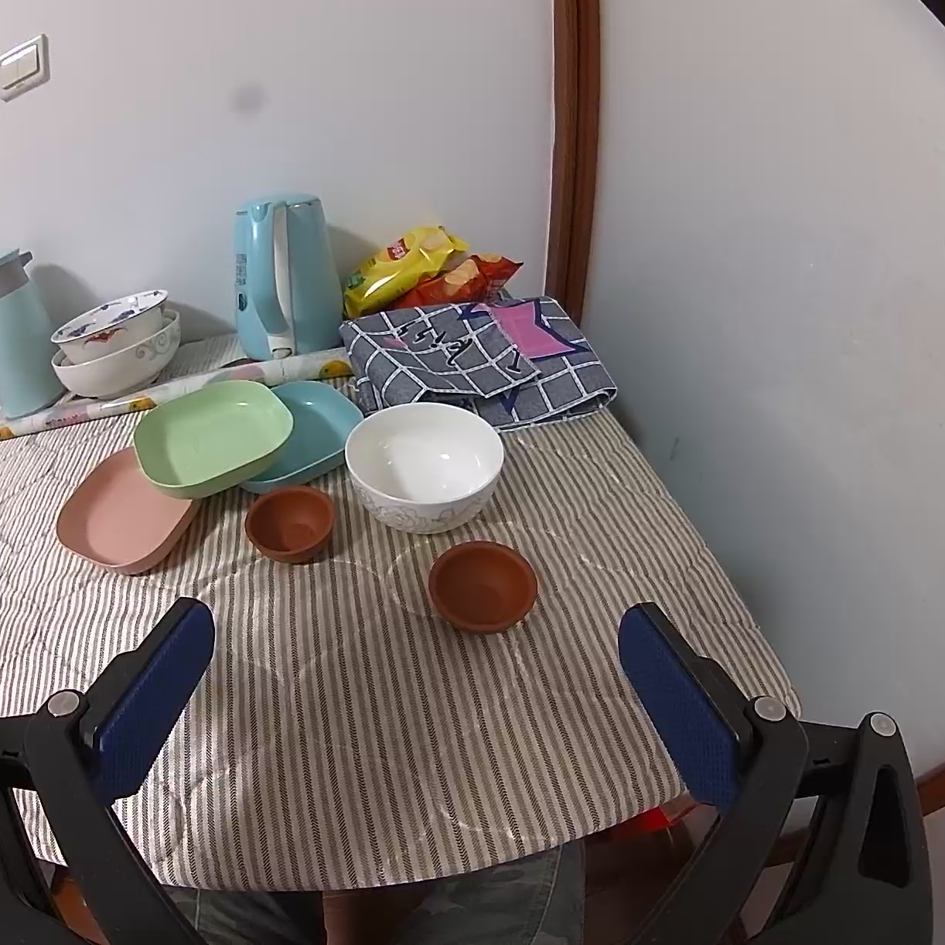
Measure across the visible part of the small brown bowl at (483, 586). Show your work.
True span ≈ 7.4 cm
Opposite edges: (428, 587), (538, 587)
Span in pixels = 538 - 428 = 110 px
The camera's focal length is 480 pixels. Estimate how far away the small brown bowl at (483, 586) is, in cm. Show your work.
Distance from the camera = focal length × true span / span in pixels = 480 × 7.4 / 110 = 32.3 cm
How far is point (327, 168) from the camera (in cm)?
56.7
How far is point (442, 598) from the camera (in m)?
0.305
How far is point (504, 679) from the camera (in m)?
0.284
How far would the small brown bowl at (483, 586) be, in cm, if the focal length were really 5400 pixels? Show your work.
Distance from the camera = focal length × true span / span in pixels = 5400 × 7.4 / 110 = 363.3 cm
